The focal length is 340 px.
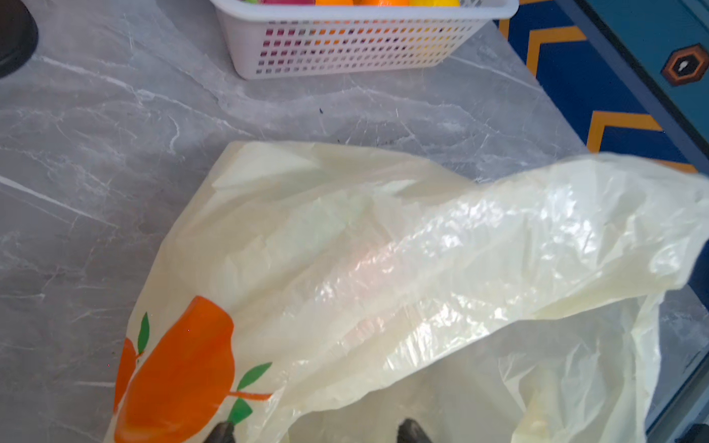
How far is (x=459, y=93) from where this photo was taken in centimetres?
49.8

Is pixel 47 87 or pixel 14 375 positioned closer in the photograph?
pixel 14 375

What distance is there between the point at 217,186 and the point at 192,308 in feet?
0.235

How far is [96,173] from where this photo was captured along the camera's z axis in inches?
10.93

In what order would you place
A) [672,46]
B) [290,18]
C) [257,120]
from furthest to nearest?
[672,46] → [257,120] → [290,18]

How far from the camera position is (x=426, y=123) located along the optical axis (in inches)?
17.76

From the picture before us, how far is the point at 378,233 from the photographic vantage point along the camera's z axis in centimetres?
12.5

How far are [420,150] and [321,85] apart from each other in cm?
13.8

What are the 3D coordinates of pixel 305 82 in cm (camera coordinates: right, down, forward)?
(-6.1, -15.2, 40.9)

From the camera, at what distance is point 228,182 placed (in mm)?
181

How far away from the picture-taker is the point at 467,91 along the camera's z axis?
1.661 feet

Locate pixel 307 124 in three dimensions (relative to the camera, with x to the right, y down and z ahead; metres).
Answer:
(-0.054, -0.100, 0.384)

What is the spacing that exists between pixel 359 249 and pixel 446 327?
4.5cm

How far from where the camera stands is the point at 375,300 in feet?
0.402

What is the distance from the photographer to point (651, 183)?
148mm

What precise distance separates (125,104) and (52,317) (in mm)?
193

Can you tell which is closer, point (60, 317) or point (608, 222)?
point (608, 222)

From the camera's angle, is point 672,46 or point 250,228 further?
point 672,46

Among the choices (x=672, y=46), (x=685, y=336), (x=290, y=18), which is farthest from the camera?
(x=672, y=46)

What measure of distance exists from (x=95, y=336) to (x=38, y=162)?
0.151 m

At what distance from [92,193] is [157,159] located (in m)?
0.061

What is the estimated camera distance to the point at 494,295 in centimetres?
13.7

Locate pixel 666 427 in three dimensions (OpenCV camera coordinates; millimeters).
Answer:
(333, 209, 393)
